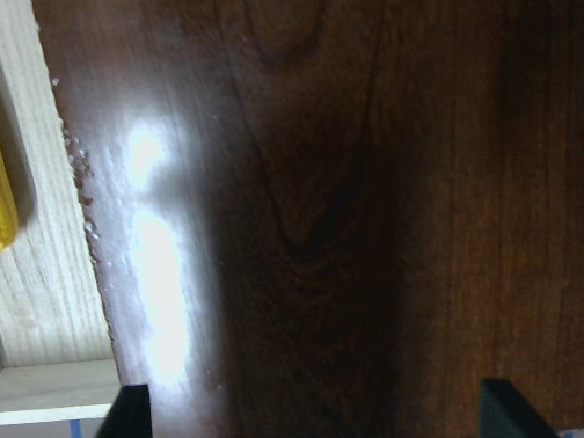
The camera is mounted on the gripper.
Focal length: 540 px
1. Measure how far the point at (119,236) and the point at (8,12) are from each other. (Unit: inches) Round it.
Around 7in
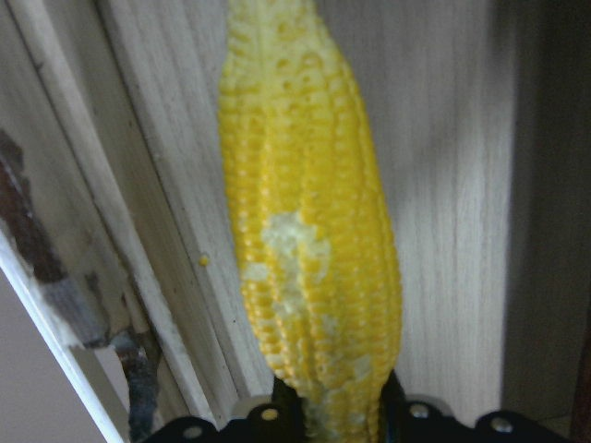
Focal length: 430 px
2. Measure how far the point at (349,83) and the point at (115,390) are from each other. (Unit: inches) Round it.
Around 6in
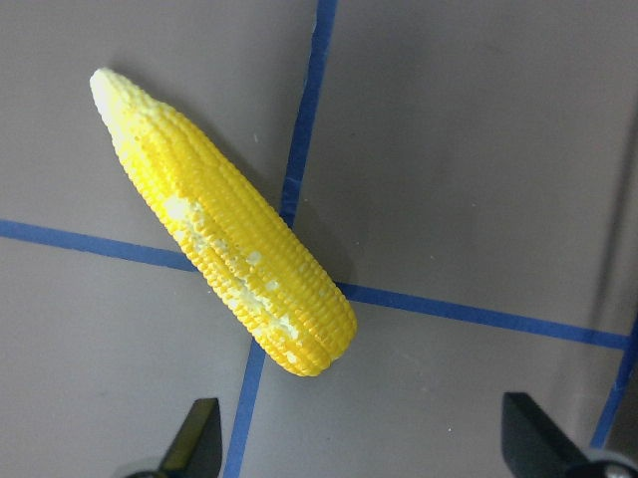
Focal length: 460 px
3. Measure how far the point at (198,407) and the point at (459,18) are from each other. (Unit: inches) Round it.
Around 10in
